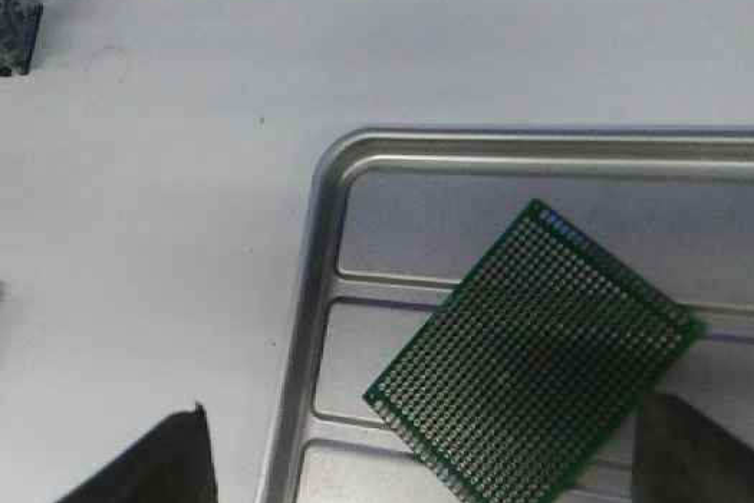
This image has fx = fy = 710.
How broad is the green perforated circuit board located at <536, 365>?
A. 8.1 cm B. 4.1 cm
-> A
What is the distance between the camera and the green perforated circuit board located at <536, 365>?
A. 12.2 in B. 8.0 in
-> B
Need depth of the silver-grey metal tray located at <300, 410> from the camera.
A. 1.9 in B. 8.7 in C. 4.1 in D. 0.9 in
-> B
